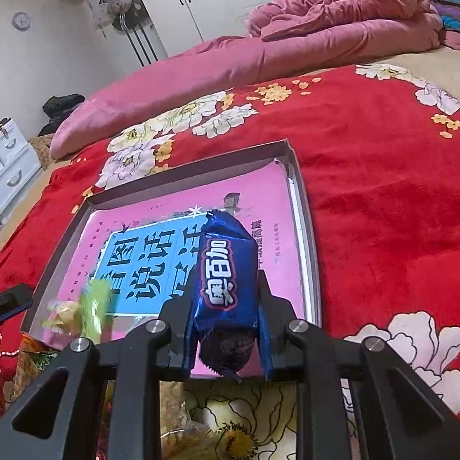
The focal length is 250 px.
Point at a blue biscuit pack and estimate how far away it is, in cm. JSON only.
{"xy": [225, 310], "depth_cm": 8.1}
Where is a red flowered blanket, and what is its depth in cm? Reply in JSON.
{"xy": [438, 228], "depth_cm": 15.3}
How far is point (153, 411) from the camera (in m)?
0.045
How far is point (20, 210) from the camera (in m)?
0.575
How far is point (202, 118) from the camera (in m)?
0.451
